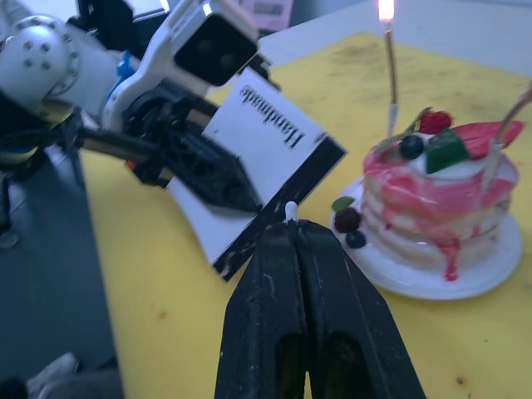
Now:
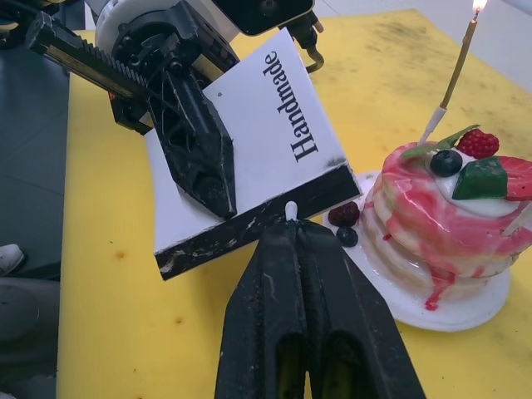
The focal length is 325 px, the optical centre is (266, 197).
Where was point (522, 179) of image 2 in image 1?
[481, 138]
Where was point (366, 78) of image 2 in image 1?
[336, 101]
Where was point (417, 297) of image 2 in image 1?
[436, 272]
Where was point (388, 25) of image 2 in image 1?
[343, 51]
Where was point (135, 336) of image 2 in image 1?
[192, 381]
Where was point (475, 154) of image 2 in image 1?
[434, 131]
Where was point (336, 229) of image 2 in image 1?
[344, 235]
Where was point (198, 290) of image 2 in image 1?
hidden
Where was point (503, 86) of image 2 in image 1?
[461, 67]
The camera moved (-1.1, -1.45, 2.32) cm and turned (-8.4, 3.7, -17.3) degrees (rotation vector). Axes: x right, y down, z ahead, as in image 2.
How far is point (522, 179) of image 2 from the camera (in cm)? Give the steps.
Same point in image 1: (481, 138)
Lens distortion: small
Without the rotation = (481, 138) rotated by (8.4, -3.7, 17.3) degrees = (471, 155)
Disparity in x = 471 − 522 = -51 px
Pixels from centre = 471 − 266 = 205 px
Depth = (focal length × move right − pixels from centre × move ahead) ÷ disparity = (325 × (-1.1) − 205 × 2.32) ÷ (-51) = (-357.5 − 475.6) ÷ (-51) = -833.1 ÷ (-51) = 16.3 cm
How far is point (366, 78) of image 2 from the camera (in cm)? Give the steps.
Same point in image 1: (336, 101)
Lens distortion: small
Without the rotation = (336, 101) rotated by (8.4, -3.7, 17.3) degrees = (351, 73)
Disparity in x = 351 − 366 = -15 px
Pixels from centre = 351 − 266 = 85 px
Depth = (focal length × move right − pixels from centre × move ahead) ÷ disparity = (325 × (-1.1) − 85 × 2.32) ÷ (-15) = (-357.5 − 197.2) ÷ (-15) = -554.7 ÷ (-15) = 37.0 cm
